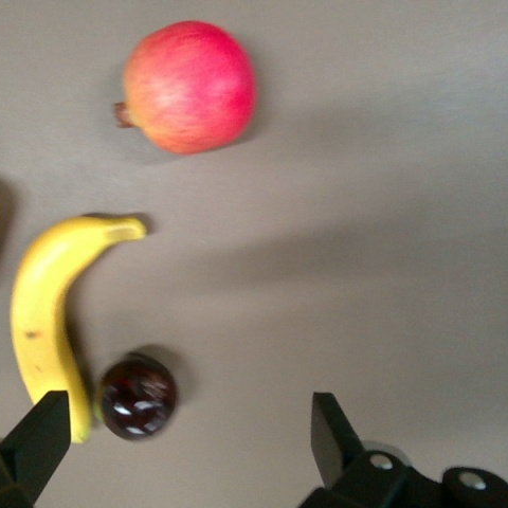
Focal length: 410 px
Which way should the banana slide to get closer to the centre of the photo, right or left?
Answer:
right
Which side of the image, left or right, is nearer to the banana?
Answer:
left
